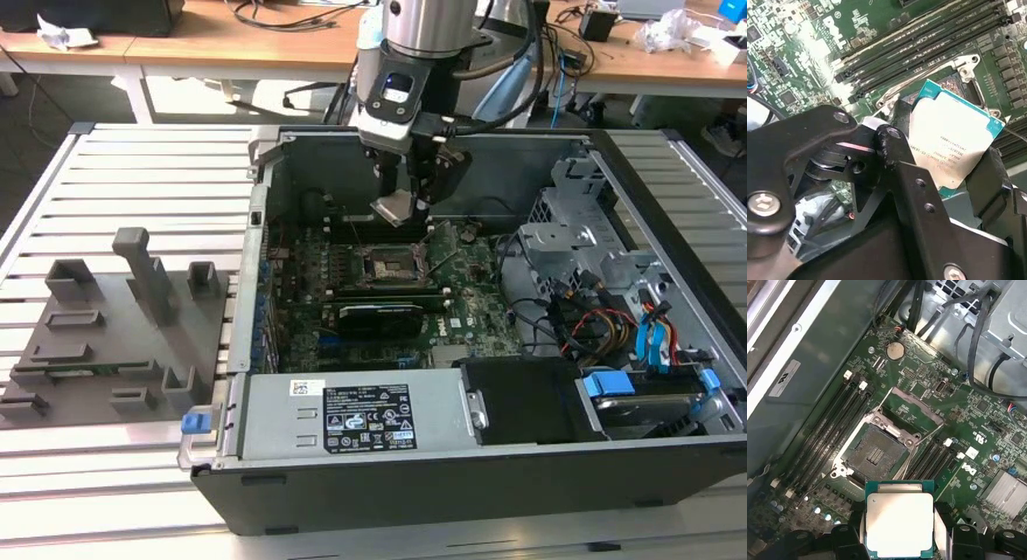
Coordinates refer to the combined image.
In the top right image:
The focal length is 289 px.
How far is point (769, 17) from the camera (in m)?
0.237
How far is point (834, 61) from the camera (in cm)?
23.6
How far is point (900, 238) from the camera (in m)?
0.073
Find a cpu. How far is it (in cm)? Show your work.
Position in the image: (951, 144)
Edges: (910, 116), (979, 160)
Size in pixels = √((979 − 910)² + (160 − 116)²) = 82 px
Actual size ≈ 4.2 cm
Distance = focal length × actual size ÷ size in pixels = 289 × 4.2 ÷ 82 = 14.8 cm
